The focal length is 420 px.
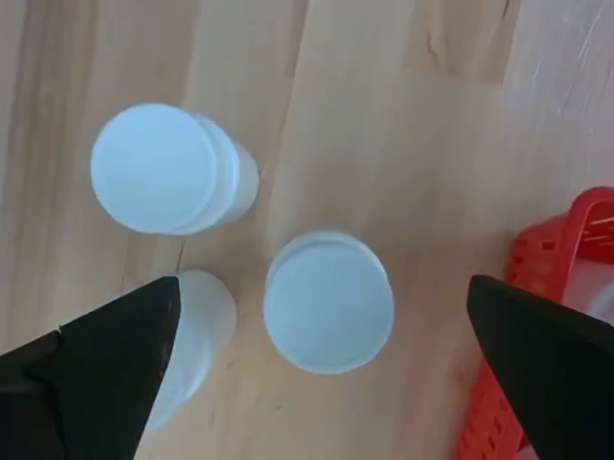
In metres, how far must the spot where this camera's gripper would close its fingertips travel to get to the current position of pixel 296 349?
0.018

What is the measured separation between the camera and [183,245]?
0.599ft

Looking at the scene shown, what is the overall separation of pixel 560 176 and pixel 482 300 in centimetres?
10.6

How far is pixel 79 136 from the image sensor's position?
0.594ft

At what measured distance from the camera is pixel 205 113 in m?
0.180

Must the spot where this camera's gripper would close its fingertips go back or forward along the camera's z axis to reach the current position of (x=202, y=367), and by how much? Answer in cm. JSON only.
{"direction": "forward", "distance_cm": 2.7}

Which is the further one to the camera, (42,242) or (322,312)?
(42,242)

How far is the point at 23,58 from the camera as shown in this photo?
180 millimetres

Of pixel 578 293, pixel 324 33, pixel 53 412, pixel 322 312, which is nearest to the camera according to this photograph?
pixel 53 412

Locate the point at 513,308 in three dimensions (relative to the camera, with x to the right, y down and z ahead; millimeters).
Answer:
(45, 17, 91)

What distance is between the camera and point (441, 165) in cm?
17.9

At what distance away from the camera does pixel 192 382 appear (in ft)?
0.444

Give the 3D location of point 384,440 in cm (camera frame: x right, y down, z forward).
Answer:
(3.4, 9.3, 18.5)

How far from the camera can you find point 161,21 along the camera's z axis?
0.178m

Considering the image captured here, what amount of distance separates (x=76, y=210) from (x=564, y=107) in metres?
0.216

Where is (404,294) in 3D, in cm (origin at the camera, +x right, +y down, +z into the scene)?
(4.2, 2.8, 18.2)

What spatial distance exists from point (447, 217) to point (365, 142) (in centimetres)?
4.8

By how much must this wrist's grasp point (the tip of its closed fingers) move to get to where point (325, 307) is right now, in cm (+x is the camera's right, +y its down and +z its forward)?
(-0.3, 0.3, 0.3)

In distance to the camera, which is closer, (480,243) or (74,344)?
(74,344)

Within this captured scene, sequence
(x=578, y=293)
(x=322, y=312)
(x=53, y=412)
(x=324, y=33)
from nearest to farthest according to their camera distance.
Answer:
(x=53, y=412) → (x=322, y=312) → (x=578, y=293) → (x=324, y=33)

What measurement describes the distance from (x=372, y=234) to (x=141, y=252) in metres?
0.102

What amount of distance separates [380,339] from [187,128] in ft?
0.252

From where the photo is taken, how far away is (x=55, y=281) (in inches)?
7.27

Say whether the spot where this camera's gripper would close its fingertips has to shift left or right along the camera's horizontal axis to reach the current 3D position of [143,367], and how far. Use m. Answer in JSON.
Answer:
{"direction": "left", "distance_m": 0.041}

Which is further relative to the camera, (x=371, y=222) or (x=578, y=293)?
(x=371, y=222)

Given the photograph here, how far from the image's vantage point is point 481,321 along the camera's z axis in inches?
4.11

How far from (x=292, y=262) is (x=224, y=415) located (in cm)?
11.1
